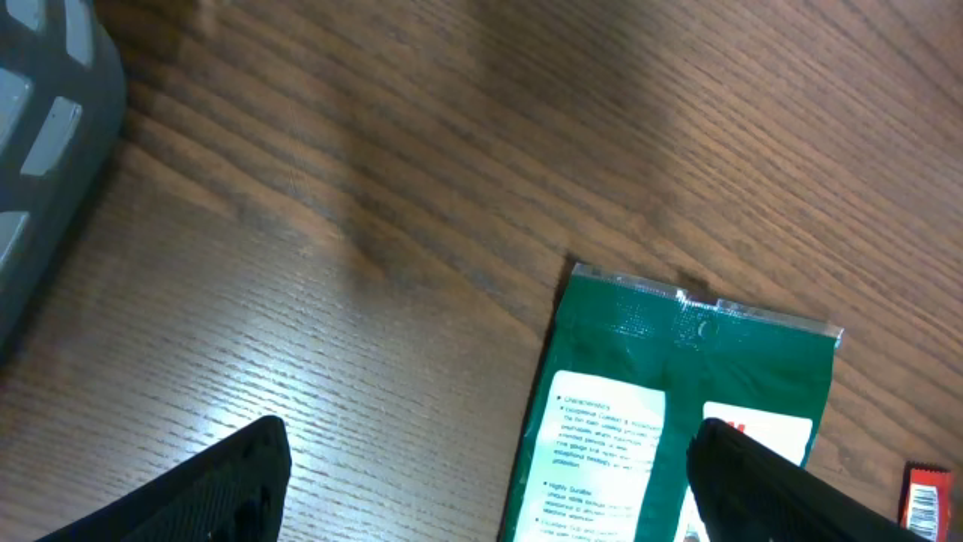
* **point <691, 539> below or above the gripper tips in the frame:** below
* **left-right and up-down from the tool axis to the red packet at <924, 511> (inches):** right 9.2 / down 6.1
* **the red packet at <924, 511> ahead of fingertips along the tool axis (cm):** 10.5
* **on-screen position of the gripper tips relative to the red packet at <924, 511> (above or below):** above
